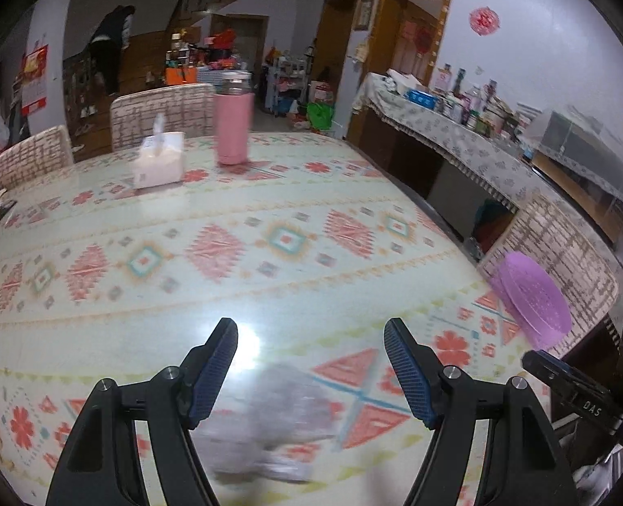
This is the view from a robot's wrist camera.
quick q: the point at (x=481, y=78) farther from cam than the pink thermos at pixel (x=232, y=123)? yes
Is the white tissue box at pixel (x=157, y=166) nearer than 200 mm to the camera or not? no
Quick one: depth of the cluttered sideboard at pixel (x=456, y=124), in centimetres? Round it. 94
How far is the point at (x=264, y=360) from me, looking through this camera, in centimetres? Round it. 20
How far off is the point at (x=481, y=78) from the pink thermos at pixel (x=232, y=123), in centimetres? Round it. 175
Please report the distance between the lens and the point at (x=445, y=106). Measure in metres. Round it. 1.04
